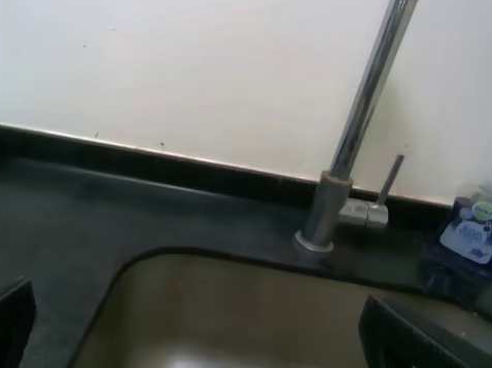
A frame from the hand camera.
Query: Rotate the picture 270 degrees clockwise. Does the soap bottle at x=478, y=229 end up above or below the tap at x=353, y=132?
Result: Above.
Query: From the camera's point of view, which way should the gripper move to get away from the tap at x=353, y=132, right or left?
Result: Left.
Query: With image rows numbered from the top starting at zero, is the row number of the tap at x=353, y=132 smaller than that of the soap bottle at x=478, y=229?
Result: Yes.
